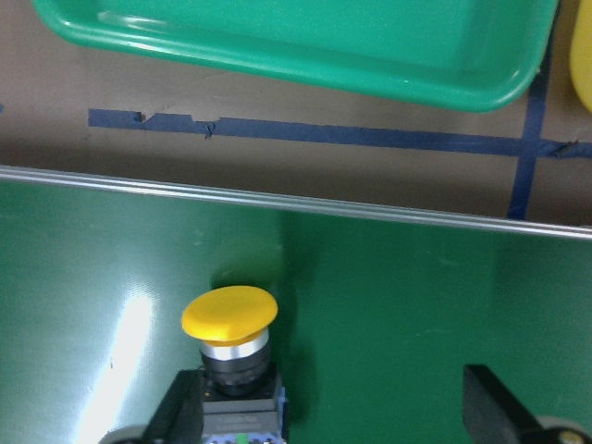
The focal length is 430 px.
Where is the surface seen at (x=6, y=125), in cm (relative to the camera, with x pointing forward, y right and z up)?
(24.9, -17.0, 5.6)

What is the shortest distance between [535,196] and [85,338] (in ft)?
0.817

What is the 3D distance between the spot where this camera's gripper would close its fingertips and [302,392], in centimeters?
4.8

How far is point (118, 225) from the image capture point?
19.0cm

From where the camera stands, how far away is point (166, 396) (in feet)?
0.416

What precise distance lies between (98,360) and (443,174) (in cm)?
20.4

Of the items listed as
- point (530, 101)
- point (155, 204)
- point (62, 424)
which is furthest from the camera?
point (530, 101)

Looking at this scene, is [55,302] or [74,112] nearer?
[55,302]

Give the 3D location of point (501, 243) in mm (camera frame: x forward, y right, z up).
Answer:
(183, 87, -9)

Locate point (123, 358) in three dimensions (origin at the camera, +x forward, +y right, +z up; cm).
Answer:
(20.3, -8.2, -6.4)

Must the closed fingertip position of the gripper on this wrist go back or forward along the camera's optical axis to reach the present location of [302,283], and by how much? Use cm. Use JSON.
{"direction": "forward", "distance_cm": 3.1}

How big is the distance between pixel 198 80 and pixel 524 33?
0.167m

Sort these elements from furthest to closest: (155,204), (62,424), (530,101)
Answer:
(530,101) > (62,424) > (155,204)

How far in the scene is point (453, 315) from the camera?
0.627 feet

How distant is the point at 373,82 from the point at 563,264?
4.66 inches

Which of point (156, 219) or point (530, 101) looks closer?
point (156, 219)

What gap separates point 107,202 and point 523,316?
189 millimetres

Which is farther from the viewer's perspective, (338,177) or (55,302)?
(338,177)

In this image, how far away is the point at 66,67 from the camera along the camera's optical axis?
24.0 cm

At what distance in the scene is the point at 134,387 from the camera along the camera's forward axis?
20.5 cm

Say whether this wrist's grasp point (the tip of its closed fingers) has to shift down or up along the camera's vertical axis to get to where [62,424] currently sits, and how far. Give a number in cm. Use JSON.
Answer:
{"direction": "down", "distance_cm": 4.2}

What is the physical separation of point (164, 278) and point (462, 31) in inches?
7.71

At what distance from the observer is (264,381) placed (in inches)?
6.97

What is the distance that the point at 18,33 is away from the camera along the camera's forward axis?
236mm

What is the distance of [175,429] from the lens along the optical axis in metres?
0.115

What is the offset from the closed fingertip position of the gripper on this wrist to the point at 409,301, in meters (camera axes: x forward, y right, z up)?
(0.031, 0.038, 0.023)

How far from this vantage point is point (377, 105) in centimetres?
23.7
